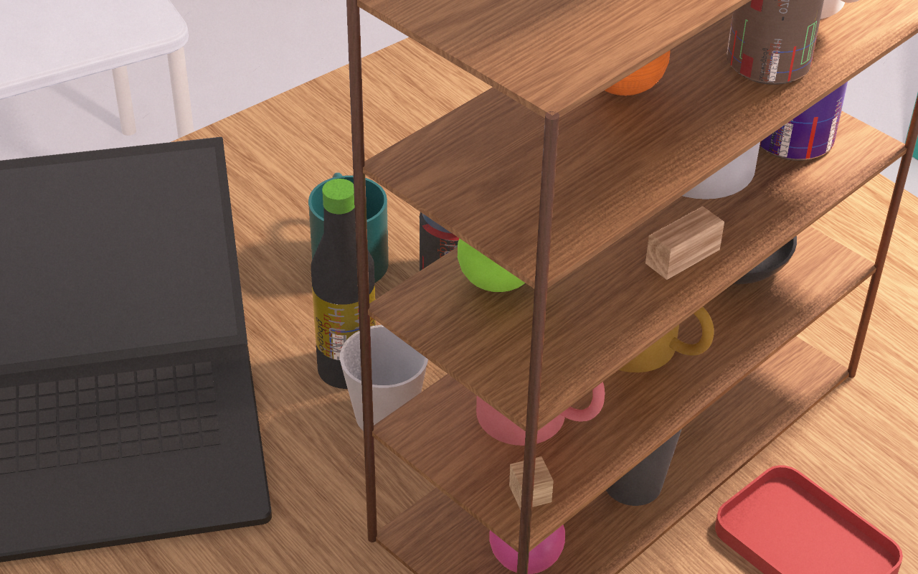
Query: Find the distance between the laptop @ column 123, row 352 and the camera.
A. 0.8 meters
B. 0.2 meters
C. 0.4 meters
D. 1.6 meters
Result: D
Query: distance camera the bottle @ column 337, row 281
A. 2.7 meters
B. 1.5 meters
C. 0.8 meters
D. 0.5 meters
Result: B
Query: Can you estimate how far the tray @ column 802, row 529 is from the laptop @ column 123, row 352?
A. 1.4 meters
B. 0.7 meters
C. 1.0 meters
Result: B
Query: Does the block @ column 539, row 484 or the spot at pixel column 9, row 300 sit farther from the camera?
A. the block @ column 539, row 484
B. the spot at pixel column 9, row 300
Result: B
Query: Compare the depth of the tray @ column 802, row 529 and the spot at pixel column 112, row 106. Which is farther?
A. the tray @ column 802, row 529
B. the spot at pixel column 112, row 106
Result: B
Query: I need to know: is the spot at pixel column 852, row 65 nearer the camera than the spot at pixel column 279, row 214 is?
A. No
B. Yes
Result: B
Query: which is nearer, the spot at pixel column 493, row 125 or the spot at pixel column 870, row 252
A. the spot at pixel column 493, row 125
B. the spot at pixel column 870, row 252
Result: A
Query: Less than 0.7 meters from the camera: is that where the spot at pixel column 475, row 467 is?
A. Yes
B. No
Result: B
